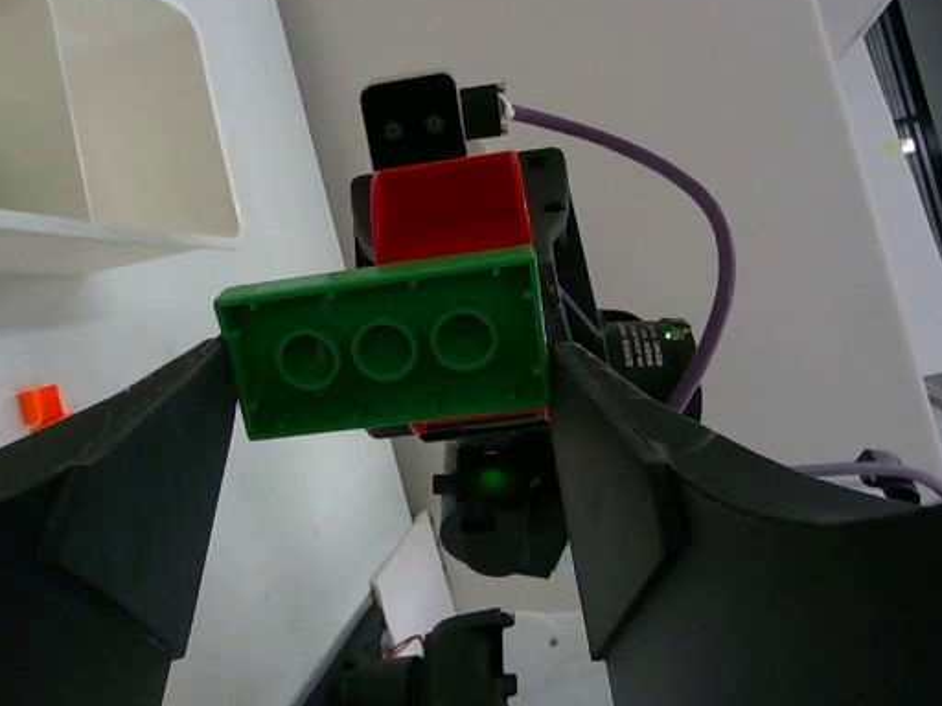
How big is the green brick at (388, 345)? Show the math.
Actual size ≈ 6.0 cm
Opposite edges: (233, 365), (542, 326)
Apparent size = √((542 - 233)² + (365 - 326)²) = 311 px
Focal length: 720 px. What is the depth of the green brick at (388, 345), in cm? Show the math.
Depth = focal length · actual size / apparent size = 720 · 6.0 / 311 = 13.9 cm
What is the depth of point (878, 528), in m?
0.04
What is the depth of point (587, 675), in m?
0.45
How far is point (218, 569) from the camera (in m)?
0.45
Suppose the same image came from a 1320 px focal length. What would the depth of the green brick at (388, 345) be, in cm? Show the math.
Depth = focal length · actual size / apparent size = 1320 · 6.0 / 311 = 25.5 cm
